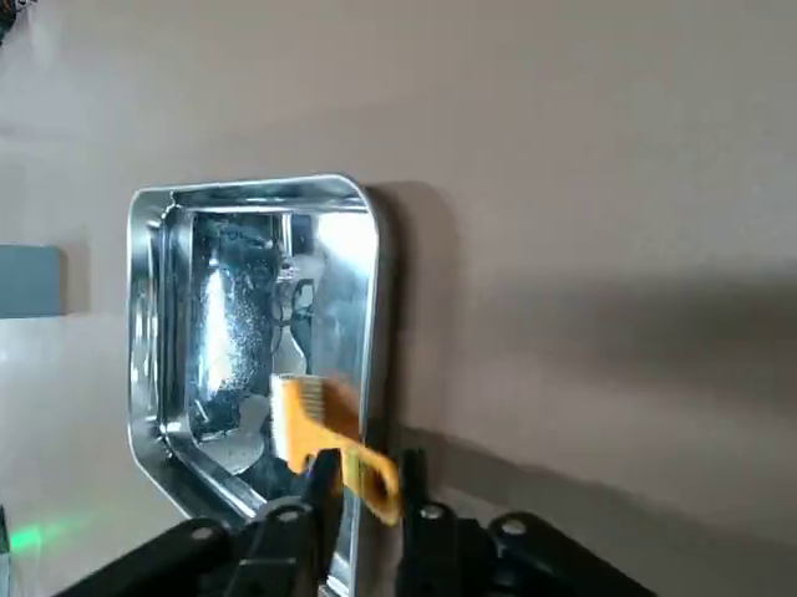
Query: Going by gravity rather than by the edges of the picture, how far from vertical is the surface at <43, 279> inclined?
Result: Approximately 3 deg.
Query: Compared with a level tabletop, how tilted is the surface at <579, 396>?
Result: Approximately 0 deg.
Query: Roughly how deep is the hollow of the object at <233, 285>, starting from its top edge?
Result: Approximately 2.2 centimetres.
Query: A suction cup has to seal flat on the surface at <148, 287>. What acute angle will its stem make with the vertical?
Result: Approximately 62 deg.
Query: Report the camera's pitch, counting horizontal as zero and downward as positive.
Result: Approximately 46 deg.
